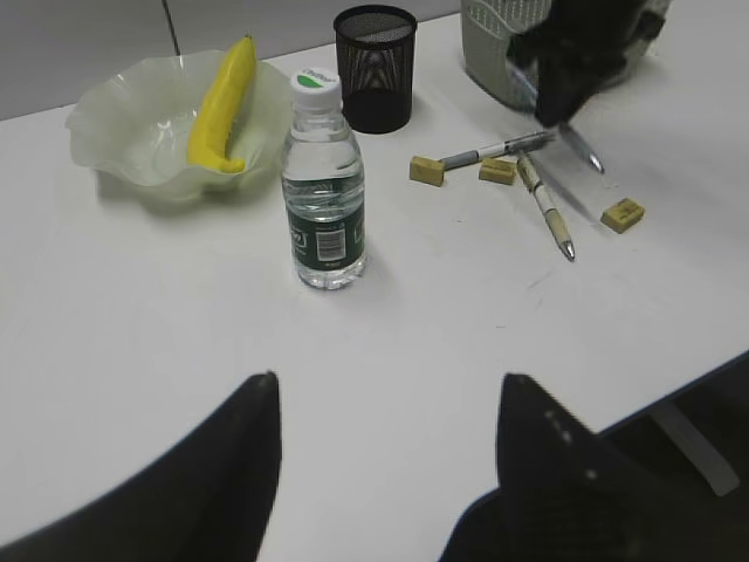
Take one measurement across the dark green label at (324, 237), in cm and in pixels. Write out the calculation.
True size ~ 5.4 cm
Edges: (292, 239), (364, 236)
Size in the image = sqrt((364 - 292)**2 + (239 - 236)**2) = 72 px
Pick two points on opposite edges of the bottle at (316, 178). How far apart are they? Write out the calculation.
True size ~ 5.5 cm
Edges: (282, 179), (363, 177)
Size in the image = sqrt((363 - 282)**2 + (179 - 177)**2) = 81 px
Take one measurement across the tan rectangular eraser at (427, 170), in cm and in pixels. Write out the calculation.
True size ~ 3.2 cm
Edges: (409, 166), (442, 174)
Size in the image = sqrt((442 - 409)**2 + (174 - 166)**2) = 34 px
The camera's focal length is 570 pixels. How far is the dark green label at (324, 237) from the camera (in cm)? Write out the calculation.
Depth = focal length * true size / size in the image = 570 * 5.4 / 72 = 42.8 cm
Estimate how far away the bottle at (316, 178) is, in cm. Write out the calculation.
Depth = focal length * true size / size in the image = 570 * 5.5 / 81 = 38.7 cm
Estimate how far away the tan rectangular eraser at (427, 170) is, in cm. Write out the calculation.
Depth = focal length * true size / size in the image = 570 * 3.2 / 34 = 53.6 cm
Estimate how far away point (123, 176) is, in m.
0.51
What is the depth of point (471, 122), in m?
0.61
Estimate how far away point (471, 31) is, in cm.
62.6
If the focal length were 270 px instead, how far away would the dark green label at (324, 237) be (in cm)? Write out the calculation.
Depth = focal length * true size / size in the image = 270 * 5.4 / 72 = 20.2 cm
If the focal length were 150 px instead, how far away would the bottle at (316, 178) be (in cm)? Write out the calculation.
Depth = focal length * true size / size in the image = 150 * 5.5 / 81 = 10.2 cm
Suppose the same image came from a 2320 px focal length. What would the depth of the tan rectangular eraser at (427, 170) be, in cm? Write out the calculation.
Depth = focal length * true size / size in the image = 2320 * 3.2 / 34 = 218.4 cm
